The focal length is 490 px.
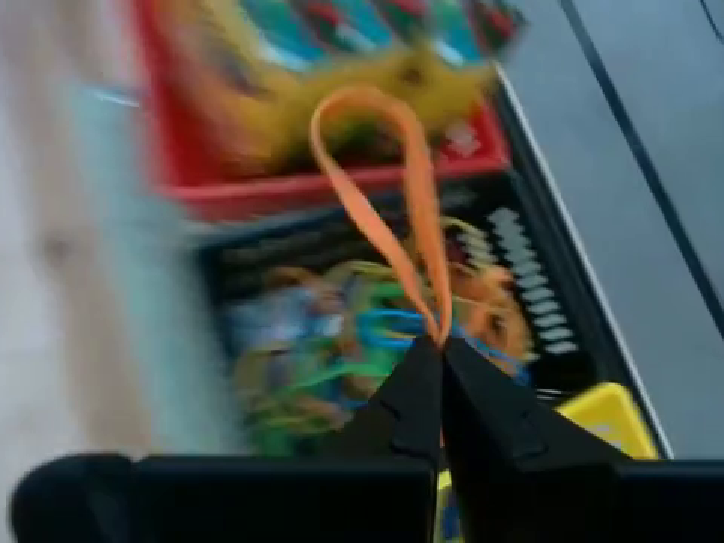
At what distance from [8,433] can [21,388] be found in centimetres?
2.7

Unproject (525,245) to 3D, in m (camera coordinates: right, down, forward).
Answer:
(0.080, -0.013, 0.233)

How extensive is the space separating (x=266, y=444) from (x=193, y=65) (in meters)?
0.158

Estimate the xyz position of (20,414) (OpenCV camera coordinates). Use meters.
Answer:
(-0.207, 0.087, 0.309)

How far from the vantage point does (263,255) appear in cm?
20.3

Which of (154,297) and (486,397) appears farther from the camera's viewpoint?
(154,297)

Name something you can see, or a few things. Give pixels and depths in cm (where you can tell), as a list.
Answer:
- black basket (361, 326): 21.6 cm
- orange rubber band (392, 180)

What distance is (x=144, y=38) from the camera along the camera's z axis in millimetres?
199

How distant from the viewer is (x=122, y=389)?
1.079 ft

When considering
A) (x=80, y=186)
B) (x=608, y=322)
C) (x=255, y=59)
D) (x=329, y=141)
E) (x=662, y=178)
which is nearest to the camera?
(x=255, y=59)

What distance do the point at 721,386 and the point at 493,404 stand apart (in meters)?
2.041

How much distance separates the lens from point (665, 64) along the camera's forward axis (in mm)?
2130

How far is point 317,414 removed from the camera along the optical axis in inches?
8.13

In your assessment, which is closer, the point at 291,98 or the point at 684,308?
the point at 291,98

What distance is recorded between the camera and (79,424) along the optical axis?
0.316 metres

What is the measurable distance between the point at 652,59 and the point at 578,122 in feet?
2.172

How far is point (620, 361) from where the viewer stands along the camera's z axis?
0.442 metres

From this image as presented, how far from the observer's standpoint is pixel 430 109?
203mm
